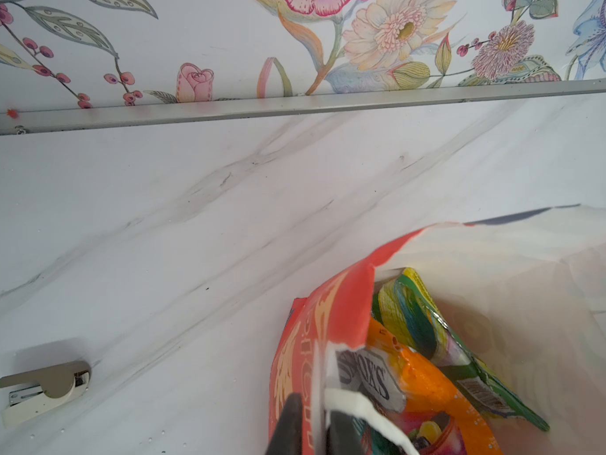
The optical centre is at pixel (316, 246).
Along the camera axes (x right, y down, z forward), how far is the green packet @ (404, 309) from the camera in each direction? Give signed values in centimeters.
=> [6.2, 4.2, 20.3]
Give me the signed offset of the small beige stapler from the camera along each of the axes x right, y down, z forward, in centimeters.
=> [-22.5, 11.4, 26.3]
